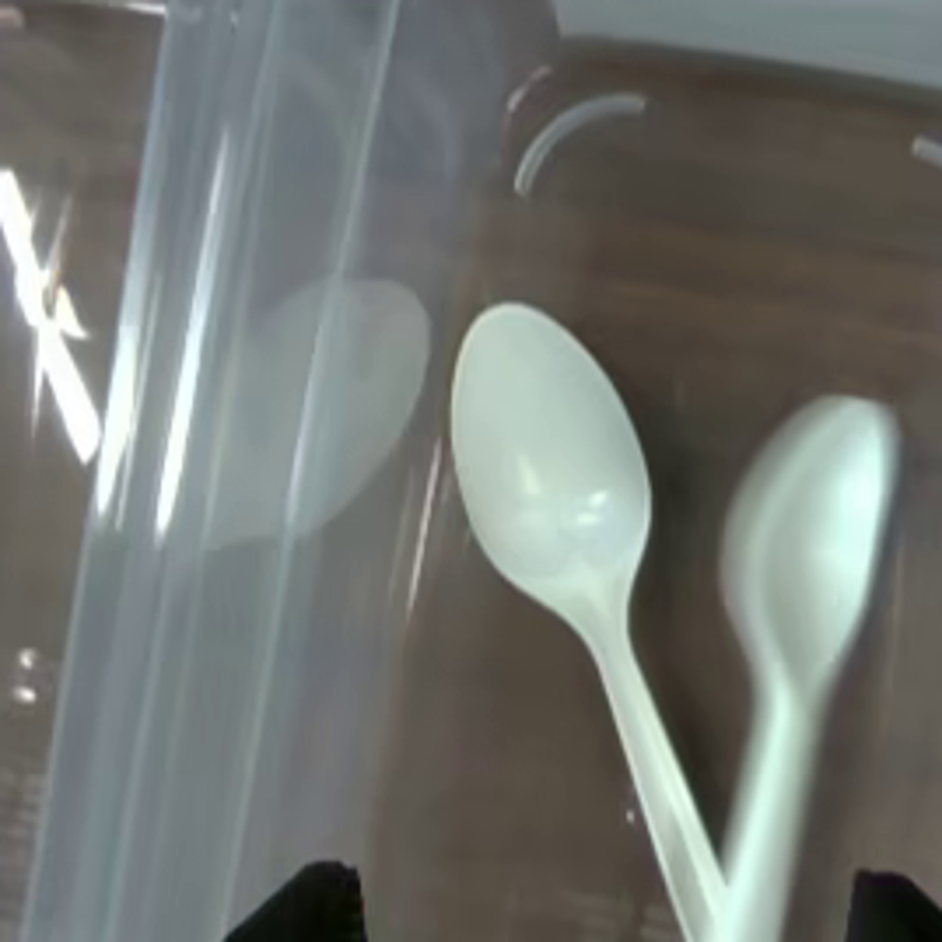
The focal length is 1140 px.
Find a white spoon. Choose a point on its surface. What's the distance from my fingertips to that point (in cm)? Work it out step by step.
Where the fingertips would meet: pixel (600, 921), depth ~ 9.5 cm
White spoon: pixel (555, 485), depth ~ 22.8 cm
Ahead = object depth - fingertip depth = 22.8 - 9.5 = 13.3 cm
Right of the fingertips ~ -0.9 cm
Down from the fingertips ~ -3.9 cm
Straight-line distance = sqrt(ahead**2 + right**2 + down**2) = sqrt(13.3**2 + (-0.9)**2 + (-3.9)**2) = 13.9 cm
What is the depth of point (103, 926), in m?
0.246
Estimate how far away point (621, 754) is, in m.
0.235
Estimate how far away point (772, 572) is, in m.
0.231
